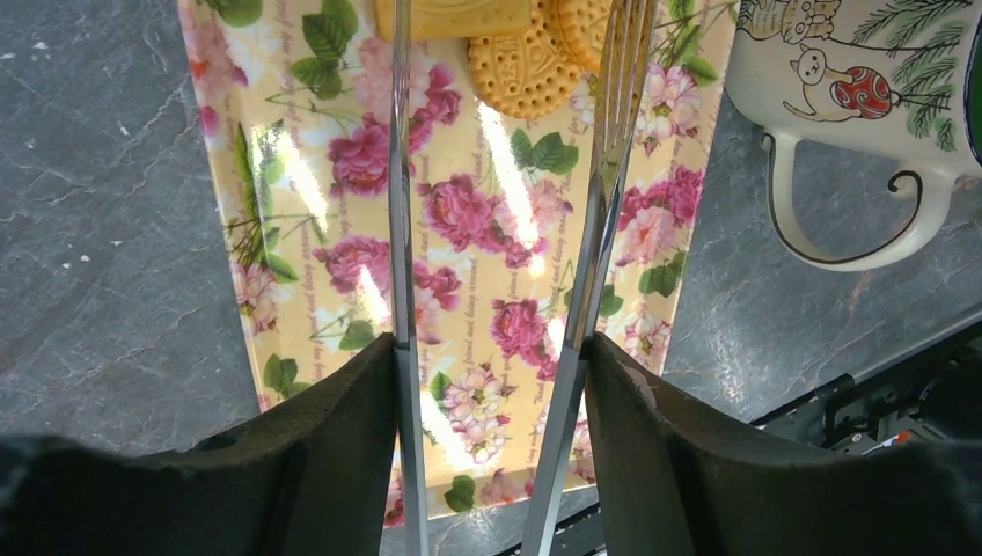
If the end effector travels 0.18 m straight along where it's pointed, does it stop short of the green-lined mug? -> No.
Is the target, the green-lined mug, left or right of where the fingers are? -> right
